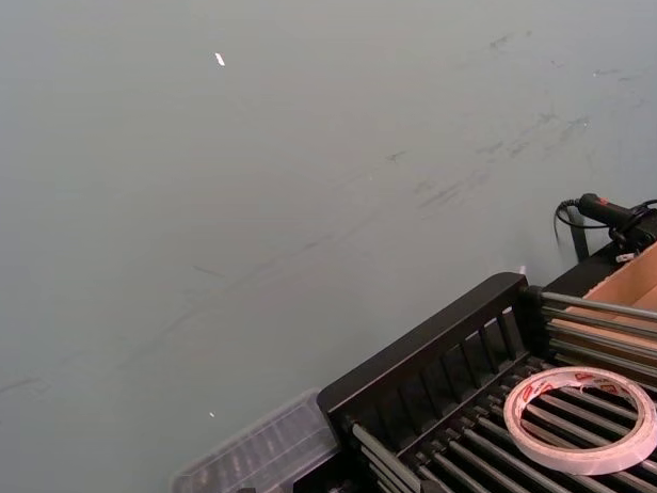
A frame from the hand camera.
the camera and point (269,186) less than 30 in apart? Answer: Yes
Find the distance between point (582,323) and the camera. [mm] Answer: 363 mm
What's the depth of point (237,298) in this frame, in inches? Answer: 17.3 in
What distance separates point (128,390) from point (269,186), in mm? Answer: 253 mm
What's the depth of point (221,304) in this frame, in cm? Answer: 43.7 cm
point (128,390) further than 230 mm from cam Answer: Yes
